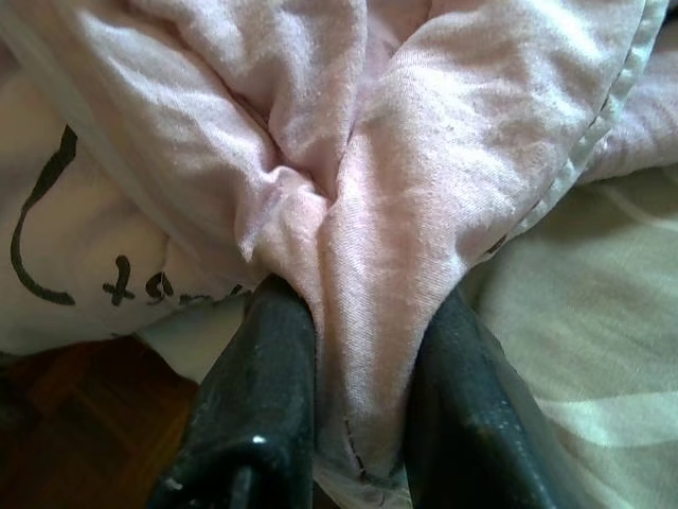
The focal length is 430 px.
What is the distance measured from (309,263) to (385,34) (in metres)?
0.062

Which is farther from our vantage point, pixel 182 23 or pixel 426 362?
pixel 182 23

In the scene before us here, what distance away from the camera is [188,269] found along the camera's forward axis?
10.4 cm

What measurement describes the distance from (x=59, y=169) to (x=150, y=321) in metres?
0.049

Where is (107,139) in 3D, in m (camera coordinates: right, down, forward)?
(-0.059, -0.029, 0.108)

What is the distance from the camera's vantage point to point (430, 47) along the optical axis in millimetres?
92

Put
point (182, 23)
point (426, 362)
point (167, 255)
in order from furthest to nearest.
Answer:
point (167, 255)
point (182, 23)
point (426, 362)

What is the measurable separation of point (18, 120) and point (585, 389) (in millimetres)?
160

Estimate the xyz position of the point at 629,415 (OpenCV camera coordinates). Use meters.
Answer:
(0.068, 0.038, 0.097)

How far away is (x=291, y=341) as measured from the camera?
61mm

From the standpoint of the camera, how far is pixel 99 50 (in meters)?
0.079

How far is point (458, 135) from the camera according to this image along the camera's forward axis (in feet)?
0.270

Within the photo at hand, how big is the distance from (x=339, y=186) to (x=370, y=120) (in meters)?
0.017

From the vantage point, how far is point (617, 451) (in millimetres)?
96

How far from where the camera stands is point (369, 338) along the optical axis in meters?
0.067

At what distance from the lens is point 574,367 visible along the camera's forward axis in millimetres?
99

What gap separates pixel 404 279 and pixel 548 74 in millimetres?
55

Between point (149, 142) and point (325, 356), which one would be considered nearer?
point (325, 356)

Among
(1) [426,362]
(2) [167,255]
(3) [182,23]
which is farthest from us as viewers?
(2) [167,255]

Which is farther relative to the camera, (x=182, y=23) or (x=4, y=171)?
(x=4, y=171)

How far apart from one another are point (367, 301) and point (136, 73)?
0.068 metres

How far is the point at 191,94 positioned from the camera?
89 millimetres

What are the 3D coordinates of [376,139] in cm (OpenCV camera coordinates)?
(0.8, -2.3, 8.7)
